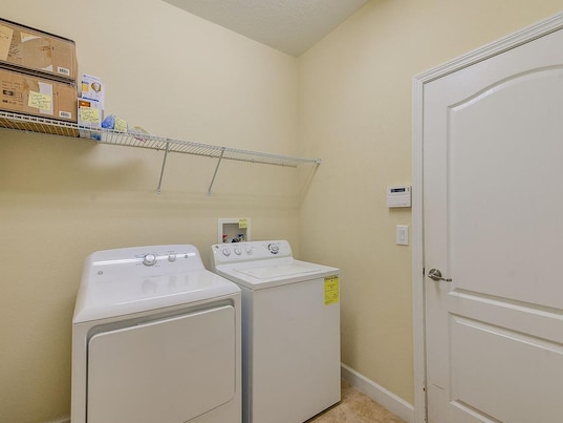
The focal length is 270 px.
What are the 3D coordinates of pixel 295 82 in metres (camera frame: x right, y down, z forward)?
(0.13, -1.22, 2.56)

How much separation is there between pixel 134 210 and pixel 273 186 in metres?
1.11

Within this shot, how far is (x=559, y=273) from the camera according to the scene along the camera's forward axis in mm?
1125

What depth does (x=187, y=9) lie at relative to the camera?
1.93 metres

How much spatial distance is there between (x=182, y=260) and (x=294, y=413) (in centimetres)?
112

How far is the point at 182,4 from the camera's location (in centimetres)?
188

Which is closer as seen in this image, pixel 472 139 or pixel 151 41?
pixel 472 139

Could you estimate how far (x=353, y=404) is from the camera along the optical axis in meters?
1.78

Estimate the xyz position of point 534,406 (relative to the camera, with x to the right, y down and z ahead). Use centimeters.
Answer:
(113, 87, 119)

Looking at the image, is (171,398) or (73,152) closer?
(171,398)

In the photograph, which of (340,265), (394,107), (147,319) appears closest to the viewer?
(147,319)

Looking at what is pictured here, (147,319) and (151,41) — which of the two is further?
(151,41)

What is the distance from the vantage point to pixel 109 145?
1.65 meters

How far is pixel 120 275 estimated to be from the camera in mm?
1439

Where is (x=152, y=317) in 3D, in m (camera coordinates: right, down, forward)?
(-0.55, 0.45, 1.13)

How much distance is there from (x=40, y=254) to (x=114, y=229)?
14.6 inches

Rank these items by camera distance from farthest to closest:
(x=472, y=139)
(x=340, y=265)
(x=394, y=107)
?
(x=340, y=265) > (x=394, y=107) > (x=472, y=139)

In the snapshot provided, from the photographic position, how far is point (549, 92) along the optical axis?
45.2 inches

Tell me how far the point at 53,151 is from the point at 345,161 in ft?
6.11

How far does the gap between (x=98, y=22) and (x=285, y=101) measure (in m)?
1.44

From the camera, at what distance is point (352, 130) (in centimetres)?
201

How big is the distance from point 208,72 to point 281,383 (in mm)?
2171

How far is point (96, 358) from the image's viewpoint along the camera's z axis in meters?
0.99
